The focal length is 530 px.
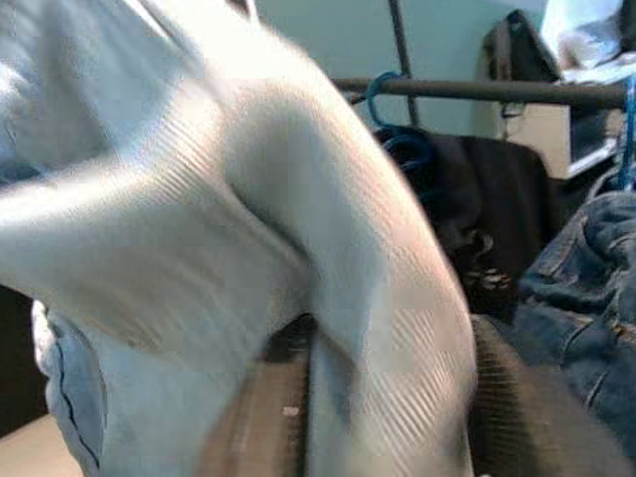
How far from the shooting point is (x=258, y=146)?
86 millimetres

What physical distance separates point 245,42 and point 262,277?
41mm

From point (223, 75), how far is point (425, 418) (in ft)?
0.204

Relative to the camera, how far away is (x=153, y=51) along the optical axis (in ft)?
0.304

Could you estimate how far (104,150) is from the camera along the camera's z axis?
4.26 inches

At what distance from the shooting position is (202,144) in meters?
0.089

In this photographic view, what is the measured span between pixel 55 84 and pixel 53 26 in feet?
0.035

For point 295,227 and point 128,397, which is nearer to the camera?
point 295,227

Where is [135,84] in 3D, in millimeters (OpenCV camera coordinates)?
(-32, -27, 96)

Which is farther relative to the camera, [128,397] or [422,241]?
[128,397]

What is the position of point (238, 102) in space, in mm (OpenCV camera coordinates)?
(-12, -22, 85)

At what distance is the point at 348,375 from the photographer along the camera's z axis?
3.47 inches

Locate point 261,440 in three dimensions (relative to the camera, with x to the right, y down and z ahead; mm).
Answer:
(-8, 28, 71)

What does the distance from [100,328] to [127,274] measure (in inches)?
0.87

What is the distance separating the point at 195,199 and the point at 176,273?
0.019 m

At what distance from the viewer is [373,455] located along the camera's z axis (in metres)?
0.078

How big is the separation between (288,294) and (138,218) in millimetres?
30

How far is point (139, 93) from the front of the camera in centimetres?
9.6

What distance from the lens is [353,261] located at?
8.1cm

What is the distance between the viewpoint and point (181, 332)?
0.114 m
